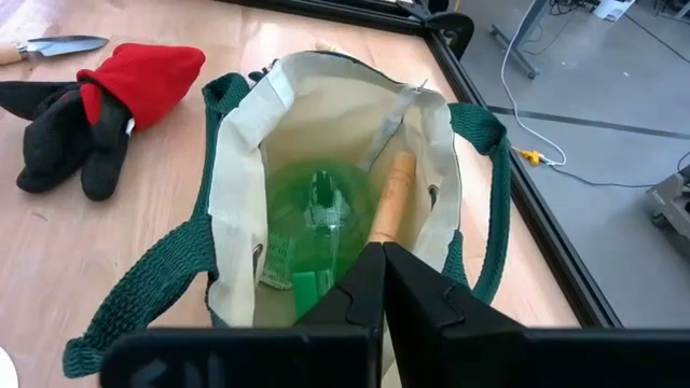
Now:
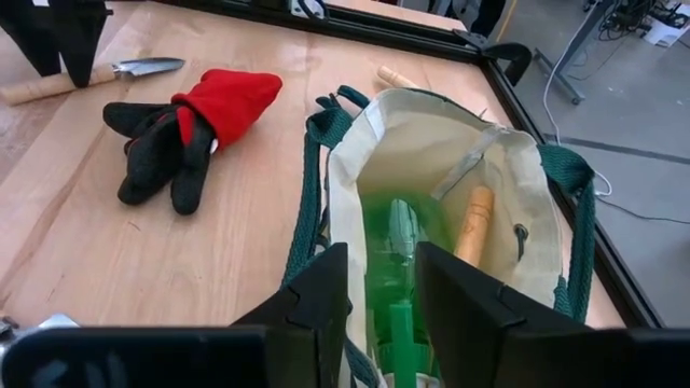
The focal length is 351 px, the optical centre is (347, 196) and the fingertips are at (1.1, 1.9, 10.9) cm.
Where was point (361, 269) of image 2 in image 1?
[257, 238]
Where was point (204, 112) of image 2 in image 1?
[113, 89]
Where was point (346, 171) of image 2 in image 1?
[244, 139]
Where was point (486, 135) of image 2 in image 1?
[402, 97]
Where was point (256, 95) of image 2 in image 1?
[174, 69]
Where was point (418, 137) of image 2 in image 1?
[333, 103]
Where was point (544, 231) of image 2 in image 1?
[450, 188]
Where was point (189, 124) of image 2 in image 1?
[95, 102]
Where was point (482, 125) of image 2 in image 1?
[395, 87]
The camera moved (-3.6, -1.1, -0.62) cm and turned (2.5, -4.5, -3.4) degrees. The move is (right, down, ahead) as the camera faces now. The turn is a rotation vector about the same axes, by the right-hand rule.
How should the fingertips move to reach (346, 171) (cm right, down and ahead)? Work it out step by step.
Match in image 1: (244, 139)
Lens distortion: small
Corrected for the turn = (244, 139) rotated by (-2.5, 4.5, 3.4) degrees = (277, 151)
Shift in x = 277 − 346 = -69 px
Pixels from centre = 277 − 347 = -70 px
Depth = (focal length × move right − pixels from centre × move ahead) / shift = (351 × (-3.6) − (-70) × (-0.62)) / (-69) = (-1263.6 − 43.4) / (-69) = -1307 / (-69) = 18.9 cm
Right of the camera = (x − centre x) × depth / focal length = (346 − 347) × 18.9 / 351 = -0.1 cm
Down from the camera = (y − centre y) × depth / focal length = (171 − 196) × 18.9 / 351 = -1.3 cm
Offset = (right, down, depth) − fingertips = (-0.1, -1.3, 18.9) − (1.1, 1.9, 10.9) = (-1.2, -3.2, 8.0) cm
Would closing now pinch that exact spot? no
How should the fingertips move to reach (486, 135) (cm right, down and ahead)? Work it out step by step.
Match in image 1: (402, 97)
Lens distortion: small
Corrected for the turn = (402, 97) rotated by (-2.5, 4.5, 3.4) degrees = (435, 116)
Shift in x = 435 − 486 = -51 px
Pixels from centre = 435 − 347 = 88 px
Depth = (focal length × move right − pixels from centre × move ahead) / shift = (351 × (-3.6) − 88 × (-0.62)) / (-51) = (-1263.6 − (-54.56)) / (-51) = -1209.04 / (-51) = 23.7 cm
Right of the camera = (x − centre x) × depth / focal length = (486 − 347) × 23.7 / 351 = 9.4 cm
Down from the camera = (y − centre y) × depth / focal length = (135 − 196) × 23.7 / 351 = -4.1 cm
Offset = (right, down, depth) − fingertips = (9.4, -4.1, 23.7) − (1.1, 1.9, 10.9) = (8.3, -6.0, 12.8) cm
Would closing now pinch that exact spot? no
